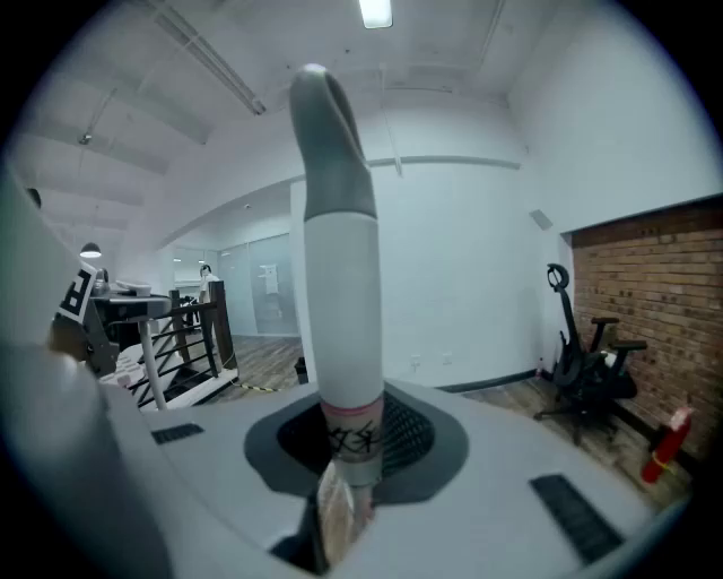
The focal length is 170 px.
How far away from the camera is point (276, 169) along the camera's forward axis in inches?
55.63

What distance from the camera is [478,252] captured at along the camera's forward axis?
1260 millimetres

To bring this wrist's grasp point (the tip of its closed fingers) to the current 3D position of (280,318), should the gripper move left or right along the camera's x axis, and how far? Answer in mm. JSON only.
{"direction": "left", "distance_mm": 1847}

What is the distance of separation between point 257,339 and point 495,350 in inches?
167.86

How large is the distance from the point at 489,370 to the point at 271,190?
2788mm

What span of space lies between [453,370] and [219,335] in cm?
265.7

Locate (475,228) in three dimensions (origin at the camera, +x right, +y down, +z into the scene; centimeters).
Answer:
(95.5, -52.2, 125.0)

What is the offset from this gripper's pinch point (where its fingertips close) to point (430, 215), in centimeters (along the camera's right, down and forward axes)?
(57.8, -67.9, 119.4)

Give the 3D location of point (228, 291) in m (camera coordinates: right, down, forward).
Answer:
(-3.540, 0.018, 3.851)

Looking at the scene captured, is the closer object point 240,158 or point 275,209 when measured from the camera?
point 240,158

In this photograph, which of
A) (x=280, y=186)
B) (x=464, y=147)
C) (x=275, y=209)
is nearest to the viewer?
(x=464, y=147)

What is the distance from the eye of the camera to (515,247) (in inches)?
47.15

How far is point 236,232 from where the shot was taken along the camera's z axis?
11.854 ft

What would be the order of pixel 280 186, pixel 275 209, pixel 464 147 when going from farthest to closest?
pixel 275 209, pixel 280 186, pixel 464 147

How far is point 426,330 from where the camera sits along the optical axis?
4.481 feet

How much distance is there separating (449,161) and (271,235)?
360.5cm

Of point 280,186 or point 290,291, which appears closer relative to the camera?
point 280,186

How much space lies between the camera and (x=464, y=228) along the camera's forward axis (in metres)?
1.265

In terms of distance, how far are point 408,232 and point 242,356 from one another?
3.187 meters

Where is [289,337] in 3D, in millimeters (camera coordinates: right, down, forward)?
(-1600, 1037, 3525)

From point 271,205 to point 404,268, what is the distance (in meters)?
3.649

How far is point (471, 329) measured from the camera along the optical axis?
51.39 inches

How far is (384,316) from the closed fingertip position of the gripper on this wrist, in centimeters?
132.7

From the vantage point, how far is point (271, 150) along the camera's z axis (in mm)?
1408

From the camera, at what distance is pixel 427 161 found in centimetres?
125.6

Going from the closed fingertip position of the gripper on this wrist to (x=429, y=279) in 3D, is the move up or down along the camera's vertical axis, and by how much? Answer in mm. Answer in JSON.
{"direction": "up", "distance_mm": 140}

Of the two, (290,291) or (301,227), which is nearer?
(301,227)
